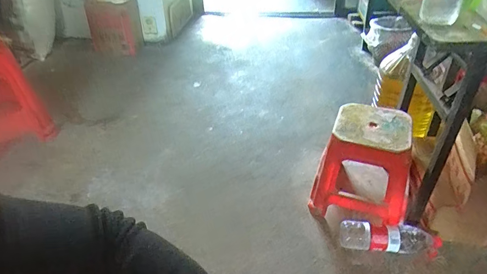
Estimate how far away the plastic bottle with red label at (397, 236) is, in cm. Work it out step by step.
Opposite edges: (338, 234), (442, 243)
True size ≈ 34.6 cm
Apparent size = √((442 − 338)² + (243 − 234)²) = 104 px
Focal length ≈ 360 px
Depth = focal length × true size ÷ apparent size = 360 × 34.6 ÷ 104 = 119.8 cm
